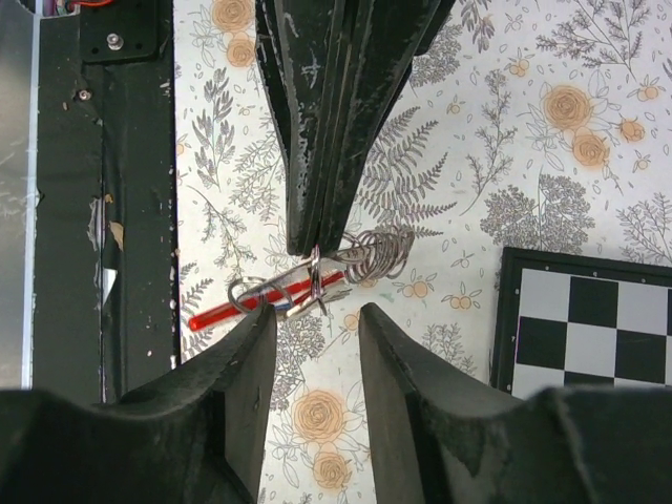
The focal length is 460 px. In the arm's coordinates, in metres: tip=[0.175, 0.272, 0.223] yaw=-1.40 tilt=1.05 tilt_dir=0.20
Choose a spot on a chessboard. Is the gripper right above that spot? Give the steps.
Chessboard: pixel (610, 322)
Where the gripper would land: (335, 326)
Gap right in the picture ≈ 0.204 m
Gap up in the picture ≈ 0.001 m
Picture right, in the arm's axes = (cos(yaw), sin(yaw)) = (cos(-1.40), sin(-1.40)) = (0.170, -0.985)
Picture up, in the arm's axes = (-sin(yaw), cos(yaw)) = (0.985, 0.170)
Move = gap right × picture right + gap up × picture up = 0.204 × (0.170, -0.985) + 0.001 × (0.985, 0.170) = (0.036, -0.201) m
Target = tip + move = (0.175, 0.272) + (0.036, -0.201) = (0.211, 0.071) m
Length of the move = √(0.036² + (-0.201)²) = 0.204 m
Lined up (within 0.02 m)? 0.204 ≥ 0.02, so no
